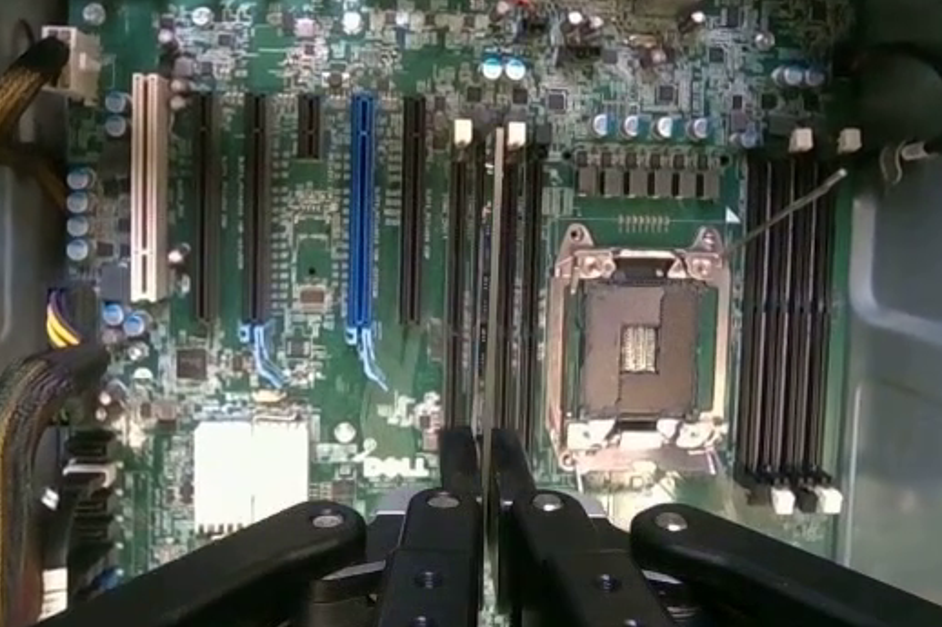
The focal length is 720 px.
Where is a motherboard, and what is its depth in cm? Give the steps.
Pixel: (375, 220)
Edge pixels: (67, 272), (847, 248)
Size in pixels = sqrt((847 - 67)^2 + (272 - 248)^2) = 780 px
True size ≈ 32.1 cm
Distance = focal length * true size / size in pixels = 720 * 32.1 / 780 = 29.6 cm
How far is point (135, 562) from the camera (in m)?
0.288
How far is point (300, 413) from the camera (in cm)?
28.9
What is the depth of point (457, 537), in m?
0.098
